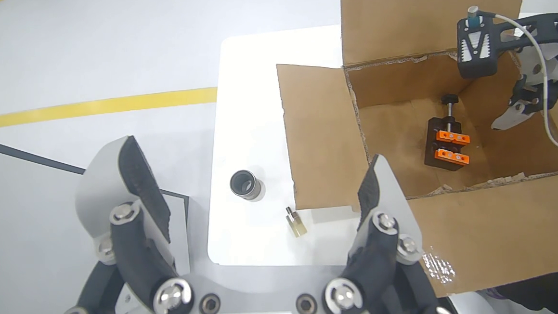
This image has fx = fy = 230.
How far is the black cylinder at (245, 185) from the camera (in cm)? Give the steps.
Physical size ≈ 4.8 cm
Edge pixels: (237, 195), (254, 176)
Apparent size = √((254 − 237)² + (195 − 176)²) = 25 px
Distance from the camera = focal length × physical size / apparent size = 230 × 4.8 / 25 = 44.2 cm
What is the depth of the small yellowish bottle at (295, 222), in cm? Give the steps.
Physical size ≈ 6.3 cm
Edge pixels: (287, 207), (302, 235)
Apparent size = √((302 − 287)² + (235 − 207)²) = 32 px
Distance from the camera = focal length × physical size / apparent size = 230 × 6.3 / 32 = 45.3 cm
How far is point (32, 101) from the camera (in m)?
1.458
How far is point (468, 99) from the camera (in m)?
0.487
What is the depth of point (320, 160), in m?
0.323
